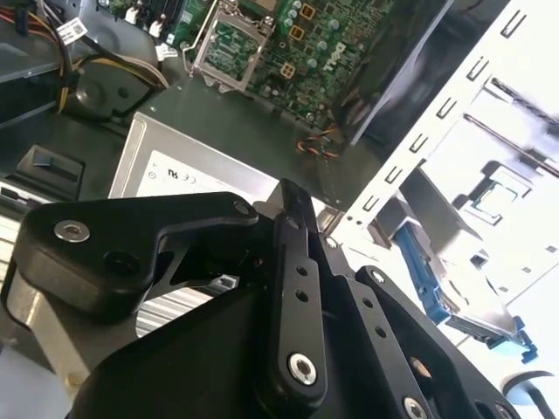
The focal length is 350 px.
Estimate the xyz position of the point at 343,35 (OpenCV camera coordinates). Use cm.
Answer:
(5.7, -15.4, 30.4)

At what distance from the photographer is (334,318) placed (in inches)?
3.55

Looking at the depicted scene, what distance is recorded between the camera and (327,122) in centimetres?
34.4

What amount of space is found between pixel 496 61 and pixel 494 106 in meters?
0.204

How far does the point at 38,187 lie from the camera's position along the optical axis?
22.0cm

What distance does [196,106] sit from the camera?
0.250m

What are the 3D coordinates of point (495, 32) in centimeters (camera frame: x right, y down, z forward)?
(10.3, -8.4, 16.2)

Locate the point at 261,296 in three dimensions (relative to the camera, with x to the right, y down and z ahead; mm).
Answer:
(-4, 22, 87)

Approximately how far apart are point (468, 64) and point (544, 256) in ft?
1.314

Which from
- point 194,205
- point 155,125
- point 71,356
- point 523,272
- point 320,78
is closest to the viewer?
point 71,356

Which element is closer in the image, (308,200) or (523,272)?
(308,200)

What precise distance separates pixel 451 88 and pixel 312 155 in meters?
0.131

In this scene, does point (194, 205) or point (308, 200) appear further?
point (308, 200)

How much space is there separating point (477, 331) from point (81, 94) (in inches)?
16.91

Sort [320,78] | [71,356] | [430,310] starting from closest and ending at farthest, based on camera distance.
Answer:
[71,356] → [430,310] → [320,78]

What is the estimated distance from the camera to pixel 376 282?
110 mm

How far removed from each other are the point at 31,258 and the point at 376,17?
0.319 metres

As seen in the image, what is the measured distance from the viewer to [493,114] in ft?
1.123

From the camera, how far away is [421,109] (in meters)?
0.185

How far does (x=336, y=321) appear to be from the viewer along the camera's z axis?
0.293 feet

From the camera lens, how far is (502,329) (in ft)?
0.986

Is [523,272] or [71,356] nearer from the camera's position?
[71,356]

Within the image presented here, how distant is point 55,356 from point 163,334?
0.81 inches
